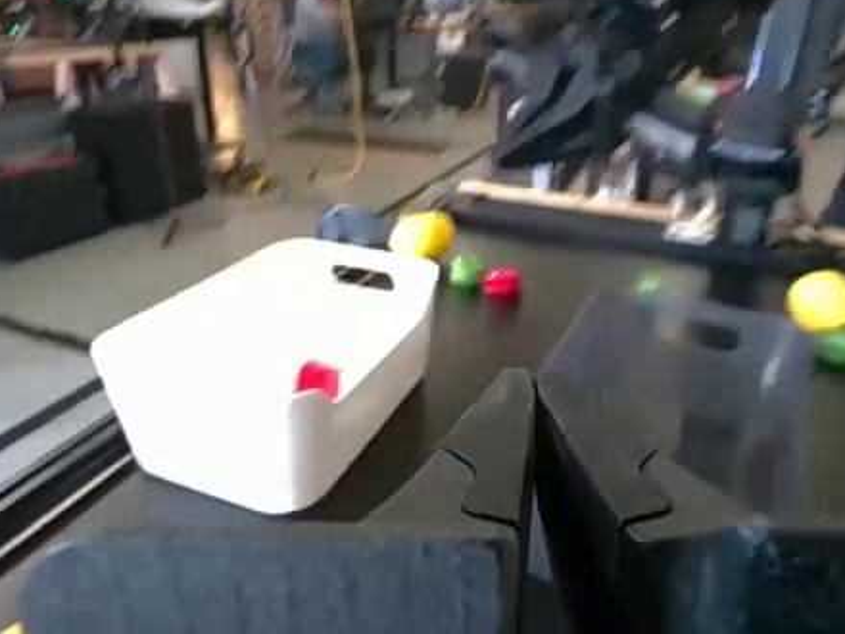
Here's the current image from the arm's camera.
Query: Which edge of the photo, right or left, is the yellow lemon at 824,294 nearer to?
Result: right
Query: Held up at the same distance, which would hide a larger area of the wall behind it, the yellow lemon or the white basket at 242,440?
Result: the white basket
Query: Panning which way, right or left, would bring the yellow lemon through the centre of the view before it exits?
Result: right
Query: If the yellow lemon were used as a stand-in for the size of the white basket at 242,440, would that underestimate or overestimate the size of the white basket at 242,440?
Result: underestimate
